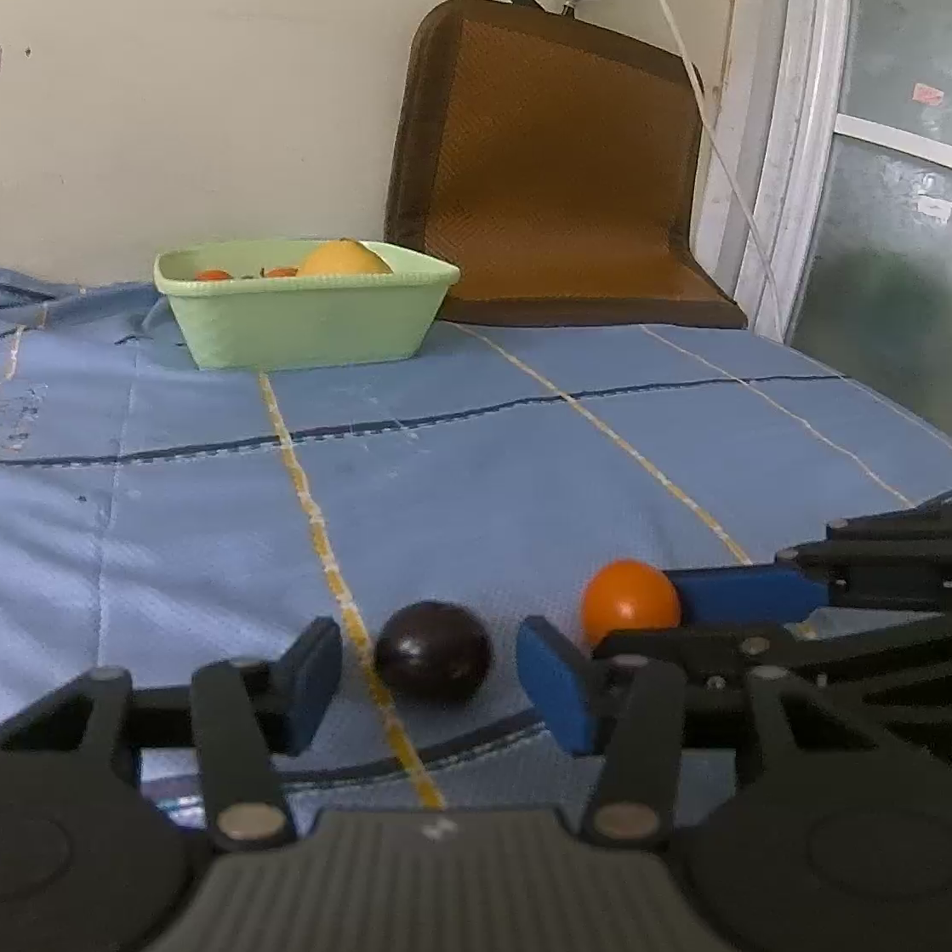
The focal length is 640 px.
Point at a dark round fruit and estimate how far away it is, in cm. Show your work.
Pixel: (434, 653)
Edges: (377, 638), (490, 664)
Span in pixels = √((490 - 377)² + (664 - 638)²) = 116 px
Real span ≈ 2.8 cm
Distance from the camera = focal length · real span / span in pixels = 640 · 2.8 / 116 = 15.4 cm
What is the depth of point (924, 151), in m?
0.41
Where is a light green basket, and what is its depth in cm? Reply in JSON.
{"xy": [259, 323], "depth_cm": 30.9}
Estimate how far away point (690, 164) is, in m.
0.61
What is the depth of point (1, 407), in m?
0.27
